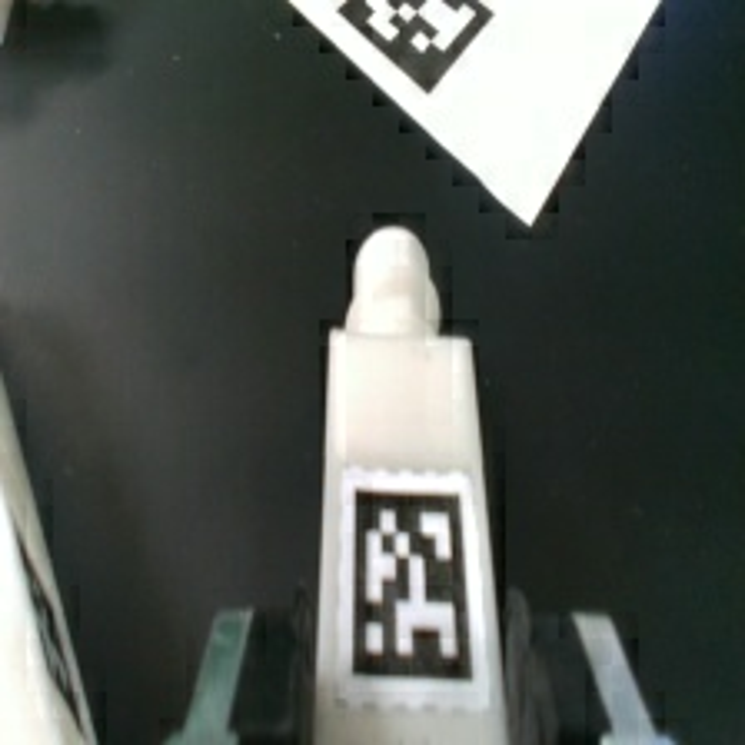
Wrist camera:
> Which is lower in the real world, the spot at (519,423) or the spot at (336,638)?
The spot at (519,423).
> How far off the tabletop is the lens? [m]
Approx. 0.111 m.
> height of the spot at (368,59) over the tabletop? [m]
Approx. 0.000 m.
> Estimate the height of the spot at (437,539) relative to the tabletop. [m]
Approx. 0.033 m.
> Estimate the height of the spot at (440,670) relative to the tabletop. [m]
Approx. 0.032 m.
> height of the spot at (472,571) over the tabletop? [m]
Approx. 0.033 m.
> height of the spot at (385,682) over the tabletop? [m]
Approx. 0.036 m.
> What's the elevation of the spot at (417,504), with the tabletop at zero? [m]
Approx. 0.034 m.
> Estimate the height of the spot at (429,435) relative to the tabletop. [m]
Approx. 0.034 m.
